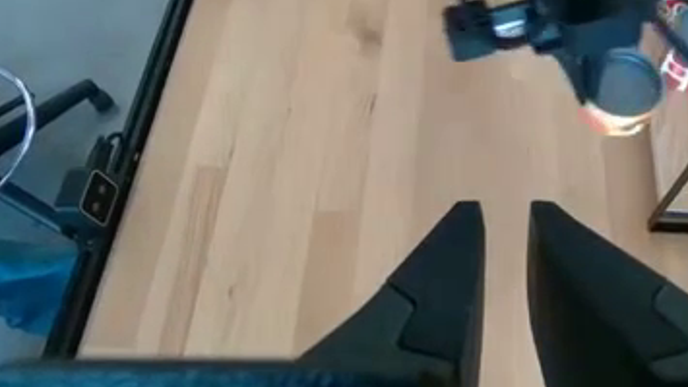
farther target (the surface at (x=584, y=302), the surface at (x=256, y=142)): the surface at (x=256, y=142)
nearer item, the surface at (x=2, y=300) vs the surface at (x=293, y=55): the surface at (x=293, y=55)
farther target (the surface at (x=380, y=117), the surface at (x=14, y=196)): the surface at (x=14, y=196)
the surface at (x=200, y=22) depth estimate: 75.5 centimeters
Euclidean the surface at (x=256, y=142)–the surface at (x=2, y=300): 80.6 centimeters
